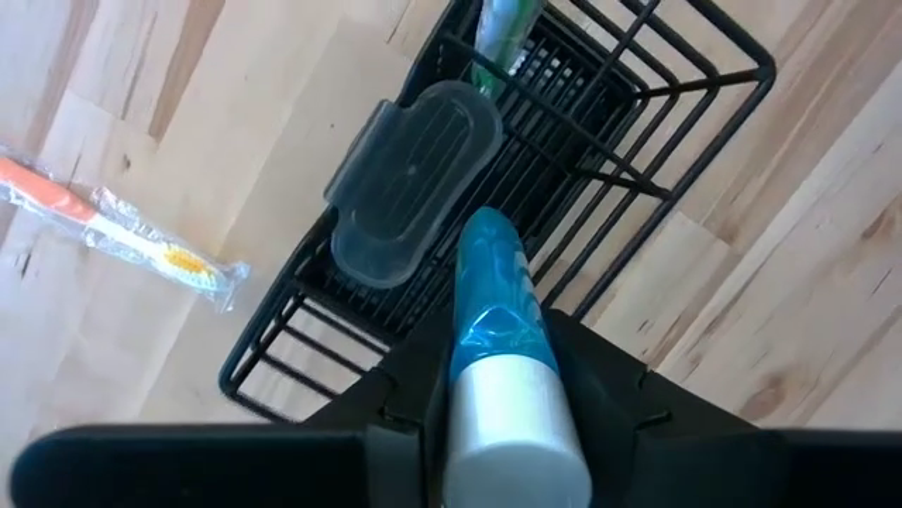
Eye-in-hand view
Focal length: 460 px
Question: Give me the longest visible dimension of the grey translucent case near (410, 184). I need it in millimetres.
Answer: Around 60 millimetres.

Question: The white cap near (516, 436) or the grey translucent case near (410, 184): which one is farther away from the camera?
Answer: The grey translucent case.

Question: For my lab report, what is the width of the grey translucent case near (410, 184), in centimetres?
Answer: Around 3 centimetres.

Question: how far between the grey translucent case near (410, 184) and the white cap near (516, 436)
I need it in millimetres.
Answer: Around 75 millimetres.

